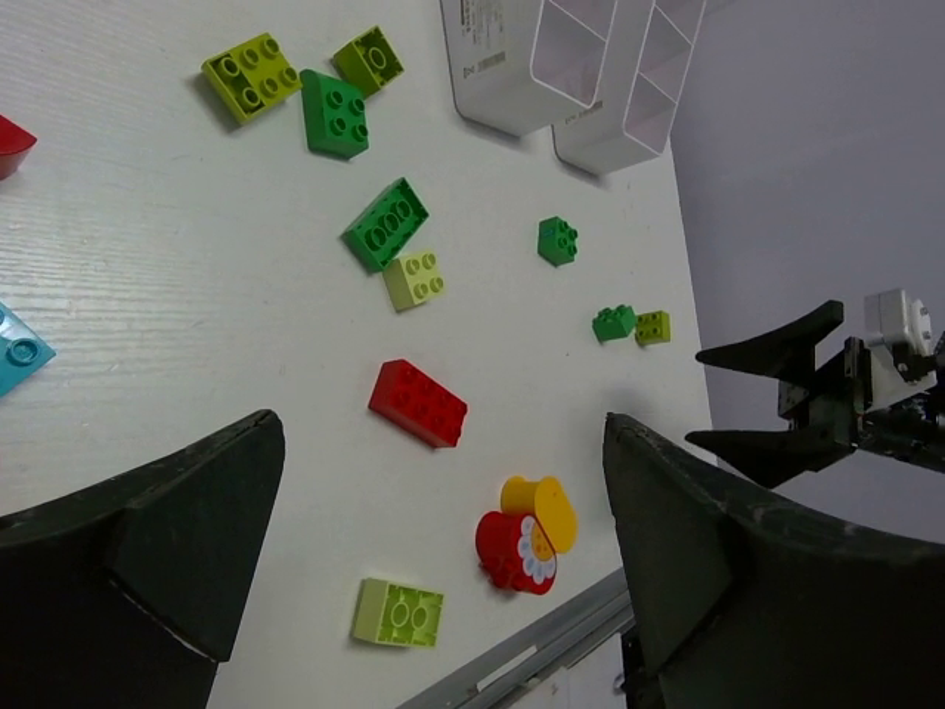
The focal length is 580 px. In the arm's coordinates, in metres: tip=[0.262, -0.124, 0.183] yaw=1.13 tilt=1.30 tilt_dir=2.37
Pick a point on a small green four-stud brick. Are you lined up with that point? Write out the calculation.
Small green four-stud brick: pixel (555, 235)
Where the gripper would land if lowered vertically: (157, 459)
Gap right in the picture ≈ 0.297 m
Gap up in the picture ≈ 0.214 m
Picture right, in the arm's axes = (cos(yaw), sin(yaw)) = (cos(1.13), sin(1.13)) = (0.427, 0.904)
Picture up, in the arm's axes = (-sin(yaw), cos(yaw)) = (-0.904, 0.427)
Move = gap right × picture right + gap up × picture up = 0.297 × (0.427, 0.904) + 0.214 × (-0.904, 0.427) = (-0.067, 0.360) m
Goal = tip + move = (0.262, -0.124) + (-0.067, 0.360) = (0.195, 0.236) m
Length of the move = √((-0.067)² + 0.360²) = 0.366 m
Lined up (within 0.02 m)? 0.366 ≥ 0.02, so no
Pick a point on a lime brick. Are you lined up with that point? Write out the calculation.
Lime brick: pixel (251, 74)
Where the gripper would land if lowered vertically: (157, 459)
Gap right in the picture ≈ 0.009 m
Gap up in the picture ≈ 0.197 m
Picture right, in the arm's axes = (cos(yaw), sin(yaw)) = (cos(1.13), sin(1.13)) = (0.427, 0.904)
Picture up, in the arm's axes = (-sin(yaw), cos(yaw)) = (-0.904, 0.427)
Move = gap right × picture right + gap up × picture up = 0.009 × (0.427, 0.904) + 0.197 × (-0.904, 0.427) = (-0.174, 0.092) m
Goal = tip + move = (0.262, -0.124) + (-0.174, 0.092) = (0.088, -0.032) m
Length of the move = √((-0.174)² + 0.092²) = 0.197 m
Lined up (within 0.02 m)? 0.197 ≥ 0.02, so no
